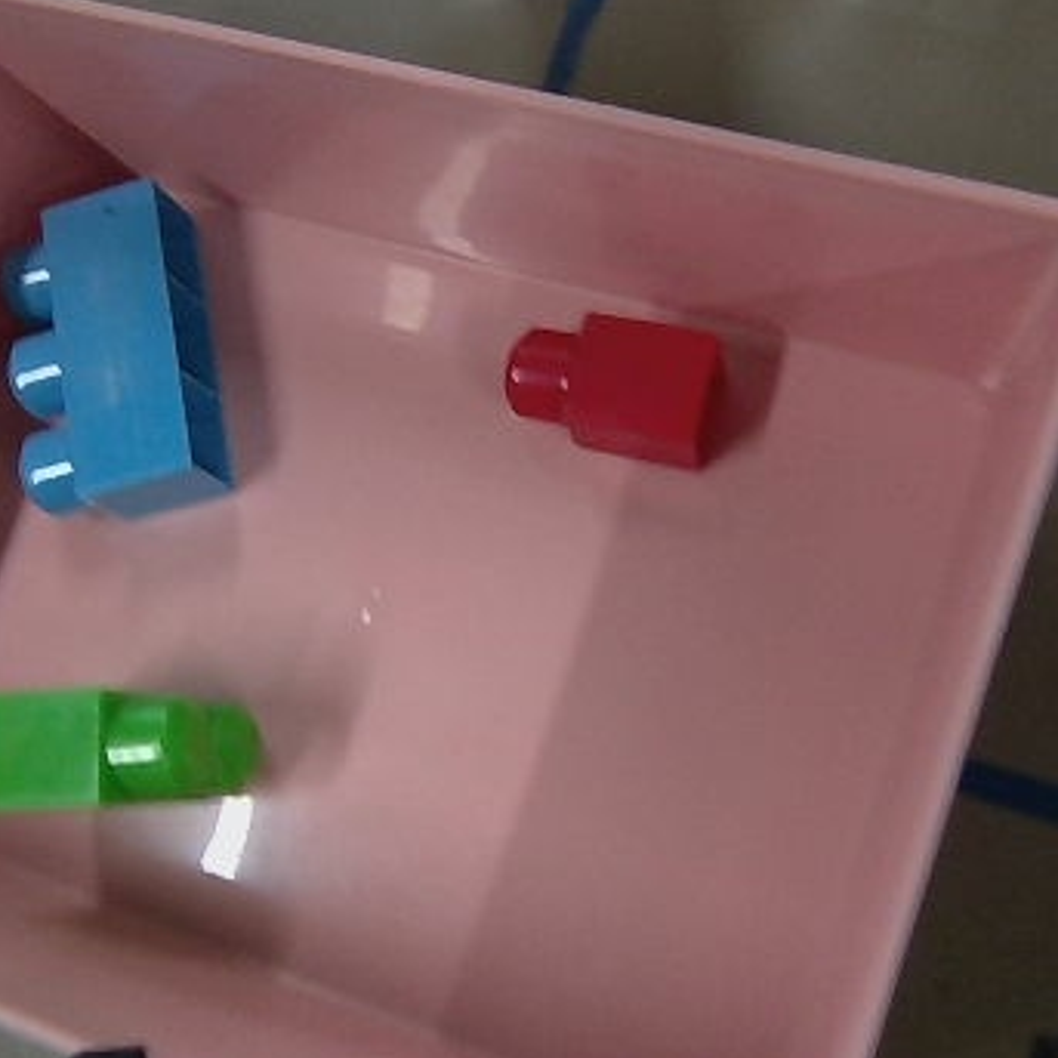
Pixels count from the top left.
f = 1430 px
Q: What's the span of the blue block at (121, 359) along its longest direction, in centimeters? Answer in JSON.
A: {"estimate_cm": 10}
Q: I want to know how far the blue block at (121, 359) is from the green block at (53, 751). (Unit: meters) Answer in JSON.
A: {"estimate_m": 0.12}
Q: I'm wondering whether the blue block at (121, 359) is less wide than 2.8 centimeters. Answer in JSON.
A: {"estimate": false}
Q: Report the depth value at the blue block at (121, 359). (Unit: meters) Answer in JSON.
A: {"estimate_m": 0.43}
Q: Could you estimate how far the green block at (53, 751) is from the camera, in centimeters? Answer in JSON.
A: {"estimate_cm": 39}
